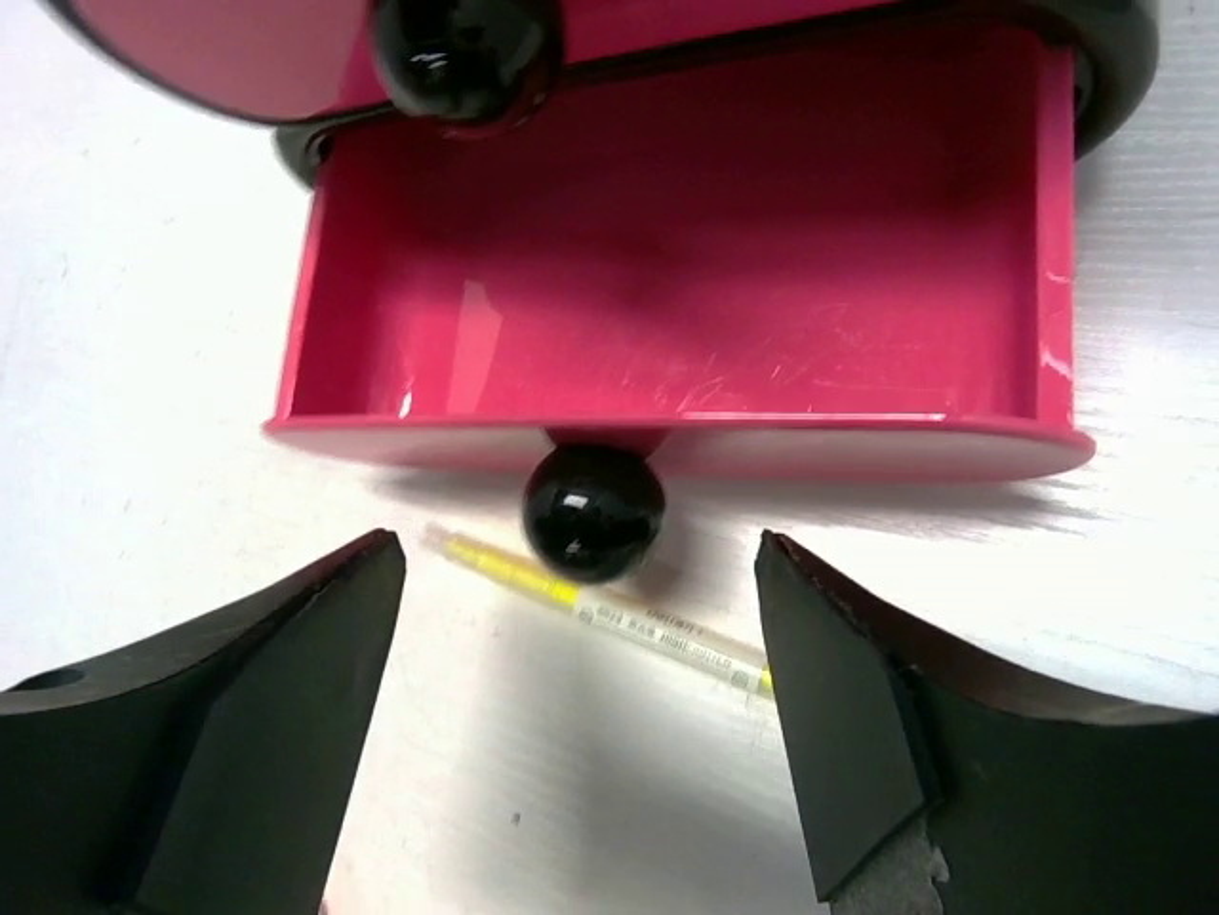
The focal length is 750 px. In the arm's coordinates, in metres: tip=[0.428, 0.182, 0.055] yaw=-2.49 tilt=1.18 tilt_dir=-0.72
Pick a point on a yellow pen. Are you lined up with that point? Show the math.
Yellow pen: pixel (606, 610)
Where the gripper would land if lowered straight down: (578, 551)
Error right in the picture ≈ -0.012 m (as if seen from straight overhead; perspective puts the point's pixel right of the landing spot)
Error up in the picture ≈ -0.008 m
Picture right, in the arm's axes = (cos(yaw), sin(yaw)) = (cos(-2.49), sin(-2.49)) = (-0.795, -0.606)
Picture up, in the arm's axes = (-sin(yaw), cos(yaw)) = (0.606, -0.795)
Move = error right × picture right + error up × picture up = -0.012 × (-0.795, -0.606) + (-0.008) × (0.606, -0.795) = (0.005, 0.014) m
Goal = tip + move = (0.428, 0.182) + (0.005, 0.014) = (0.433, 0.196) m
Distance to move = √(0.005² + 0.014²) = 0.015 m
Lined up (within 0.02 m)? 0.015 < 0.02, so yes
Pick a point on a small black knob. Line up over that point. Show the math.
Small black knob: pixel (595, 500)
Where the gripper would land if lowered straight down: (578, 551)
Error right in the picture ≈ 0.005 m
Error up in the picture ≈ 0.010 m
Picture right, in the arm's axes = (cos(yaw), sin(yaw)) = (cos(-2.49), sin(-2.49)) = (-0.795, -0.606)
Picture up, in the arm's axes = (-sin(yaw), cos(yaw)) = (0.606, -0.795)
Move = error right × picture right + error up × picture up = 0.005 × (-0.795, -0.606) + 0.010 × (0.606, -0.795) = (0.002, -0.011) m
Goal = tip + move = (0.428, 0.182) + (0.002, -0.011) = (0.430, 0.171) m
Distance to move = √(0.002² + (-0.011)²) = 0.011 m
Lined up before moving (within 0.02 m)? 0.011 < 0.02, so yes
